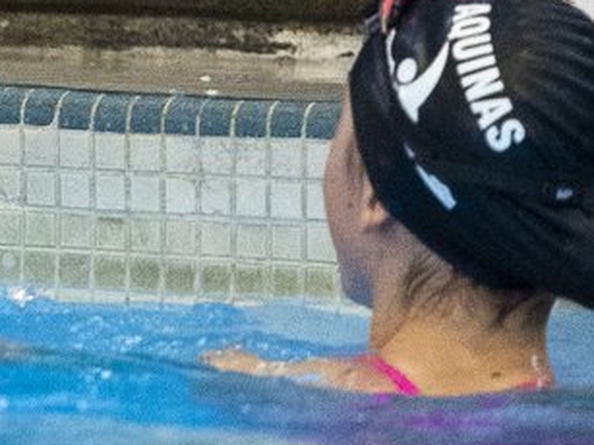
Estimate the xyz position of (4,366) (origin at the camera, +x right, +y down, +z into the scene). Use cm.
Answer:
(-34, 17, 692)

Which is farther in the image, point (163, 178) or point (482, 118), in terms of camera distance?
point (163, 178)

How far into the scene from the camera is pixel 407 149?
6.00m

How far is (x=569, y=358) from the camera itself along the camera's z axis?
7491 mm

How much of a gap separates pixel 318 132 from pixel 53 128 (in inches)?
18.6

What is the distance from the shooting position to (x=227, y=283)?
8461mm

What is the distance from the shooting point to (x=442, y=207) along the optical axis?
19.5ft

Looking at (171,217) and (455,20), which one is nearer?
(455,20)

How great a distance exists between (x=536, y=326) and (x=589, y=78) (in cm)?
42

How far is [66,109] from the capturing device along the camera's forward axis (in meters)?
8.58

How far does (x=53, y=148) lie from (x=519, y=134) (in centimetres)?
281

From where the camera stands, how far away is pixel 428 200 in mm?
5967

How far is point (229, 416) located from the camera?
632 cm

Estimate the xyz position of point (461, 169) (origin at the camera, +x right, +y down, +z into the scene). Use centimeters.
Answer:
(16, -5, 589)

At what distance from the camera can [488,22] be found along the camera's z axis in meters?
5.95

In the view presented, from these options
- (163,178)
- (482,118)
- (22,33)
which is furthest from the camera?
(22,33)

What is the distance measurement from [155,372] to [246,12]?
4629 millimetres

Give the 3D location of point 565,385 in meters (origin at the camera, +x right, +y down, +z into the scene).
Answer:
(0.30, 0.18, 6.62)

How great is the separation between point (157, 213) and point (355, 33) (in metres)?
2.60

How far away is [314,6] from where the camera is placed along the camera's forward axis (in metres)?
11.2

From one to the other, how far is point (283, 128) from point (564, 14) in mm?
2369

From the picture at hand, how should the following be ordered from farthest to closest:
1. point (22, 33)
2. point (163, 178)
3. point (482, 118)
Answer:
point (22, 33)
point (163, 178)
point (482, 118)
